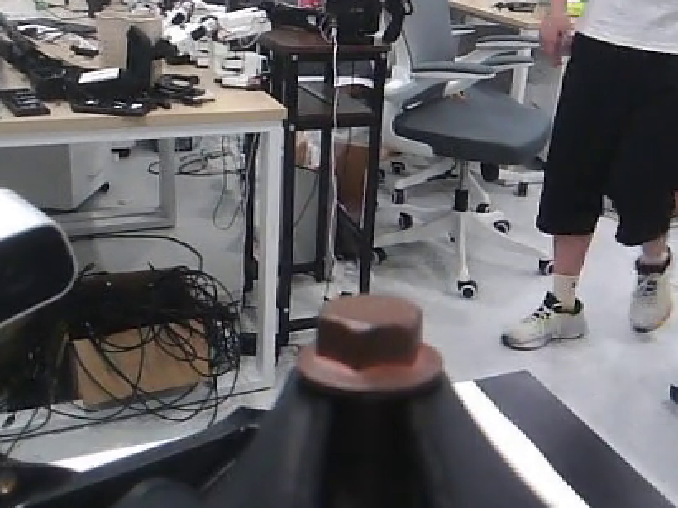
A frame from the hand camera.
Taking 4.7 m as the threshold, is point (625, 133) beyond it from the camera? Reply YES or NO. NO.
Can you see whether point (28, 445) or point (529, 143) is farther from the camera? Point (529, 143).
What's the range from the camera to point (665, 159)? Roughly is fine. 2.0 m.
Is the camera more than 2 m away from point (405, 199)? Reply YES or NO. YES.
Report the depth value at point (275, 265). Roughly is fine. 2.0 m.
Estimate, in the real 3D scene, the distance from point (28, 445) to point (614, 113). Roughly is fine. 1.6 m.
